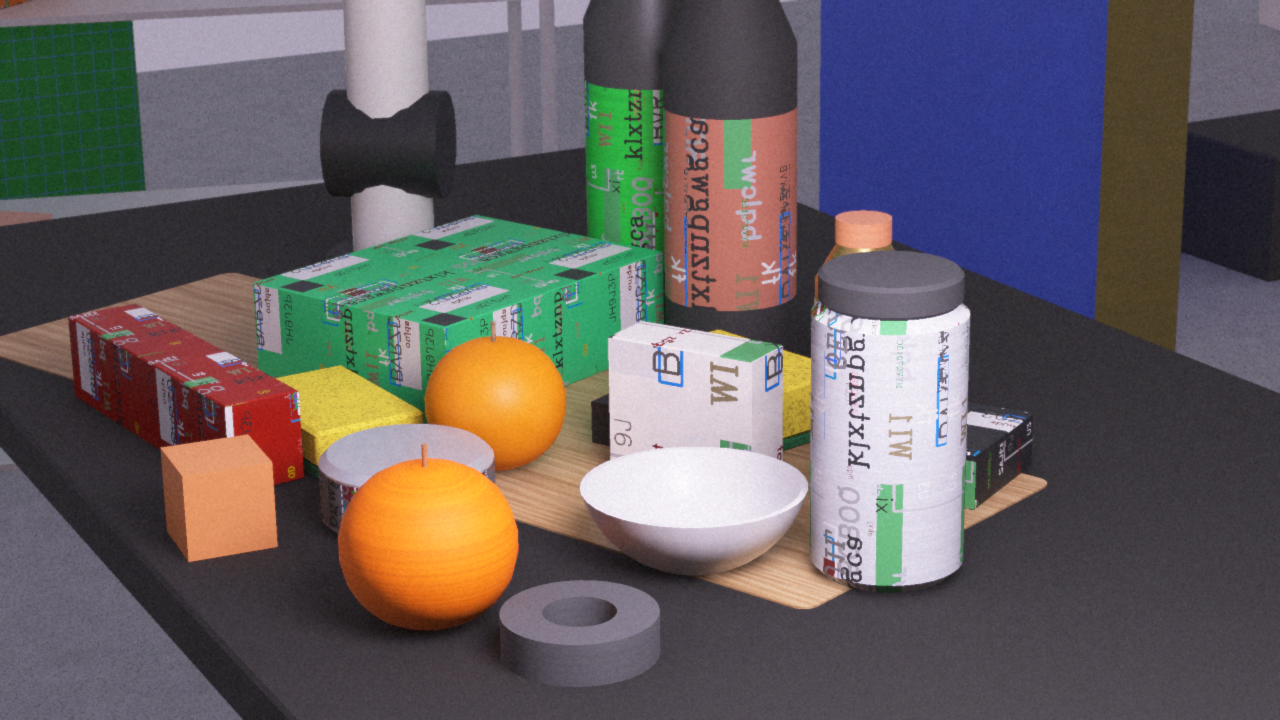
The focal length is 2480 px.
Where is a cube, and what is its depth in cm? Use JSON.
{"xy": [219, 497], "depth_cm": 116.4}
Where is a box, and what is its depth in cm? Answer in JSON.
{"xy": [454, 302], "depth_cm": 135.6}
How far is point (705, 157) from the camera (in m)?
1.379
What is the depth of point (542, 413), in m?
1.248
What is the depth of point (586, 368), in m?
1.414
